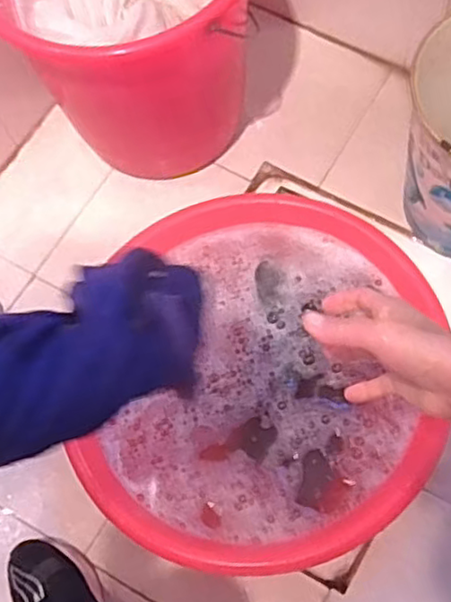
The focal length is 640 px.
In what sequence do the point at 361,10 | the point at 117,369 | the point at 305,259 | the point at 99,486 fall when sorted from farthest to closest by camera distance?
the point at 361,10 > the point at 305,259 > the point at 99,486 > the point at 117,369

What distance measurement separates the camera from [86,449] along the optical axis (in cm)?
76.5

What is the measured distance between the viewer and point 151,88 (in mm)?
958

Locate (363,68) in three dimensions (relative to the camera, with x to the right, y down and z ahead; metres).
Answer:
(0.242, -0.398, 1.148)

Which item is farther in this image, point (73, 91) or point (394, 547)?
point (73, 91)

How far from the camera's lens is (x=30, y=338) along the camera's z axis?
0.389 metres

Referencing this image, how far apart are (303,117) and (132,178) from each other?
0.307 metres

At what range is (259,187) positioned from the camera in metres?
1.073

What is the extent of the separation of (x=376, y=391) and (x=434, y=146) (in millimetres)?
409

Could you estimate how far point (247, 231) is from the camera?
897 mm

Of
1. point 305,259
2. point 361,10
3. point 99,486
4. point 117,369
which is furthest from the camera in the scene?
point 361,10

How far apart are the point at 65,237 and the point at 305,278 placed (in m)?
0.416

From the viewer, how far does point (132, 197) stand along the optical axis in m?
1.085

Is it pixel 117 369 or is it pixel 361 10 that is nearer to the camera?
pixel 117 369

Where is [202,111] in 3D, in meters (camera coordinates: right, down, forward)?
(-0.032, -0.284, 1.026)

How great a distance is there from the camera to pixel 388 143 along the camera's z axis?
1.058 meters

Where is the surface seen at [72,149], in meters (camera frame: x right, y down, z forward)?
(-0.245, -0.242, 1.111)

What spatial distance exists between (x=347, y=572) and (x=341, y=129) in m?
0.711

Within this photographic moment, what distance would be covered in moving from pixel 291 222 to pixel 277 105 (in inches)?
13.00

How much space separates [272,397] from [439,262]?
35.7 cm

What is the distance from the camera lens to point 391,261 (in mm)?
830

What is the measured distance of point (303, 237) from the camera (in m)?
0.890

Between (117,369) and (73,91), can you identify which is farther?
(73,91)
